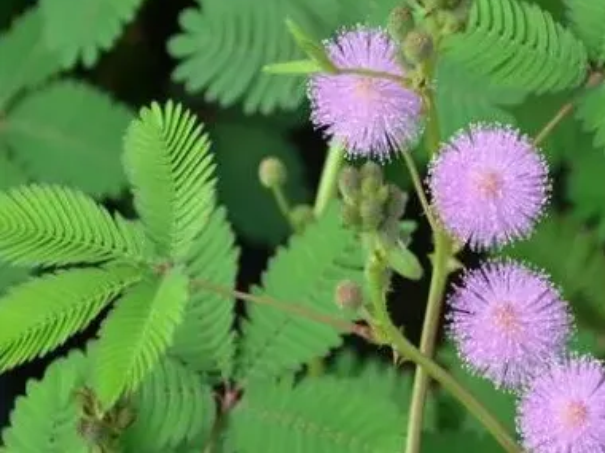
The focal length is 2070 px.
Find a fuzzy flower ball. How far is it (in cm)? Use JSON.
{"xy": [365, 97], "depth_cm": 32.0}
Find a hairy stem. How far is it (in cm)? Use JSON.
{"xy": [285, 309], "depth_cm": 34.1}
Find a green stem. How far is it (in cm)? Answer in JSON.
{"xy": [328, 178], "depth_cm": 37.6}
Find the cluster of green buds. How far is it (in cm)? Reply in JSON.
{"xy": [430, 5], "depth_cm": 30.9}
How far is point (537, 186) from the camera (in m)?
0.323
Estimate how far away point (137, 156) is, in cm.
33.2
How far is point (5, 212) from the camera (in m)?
0.320
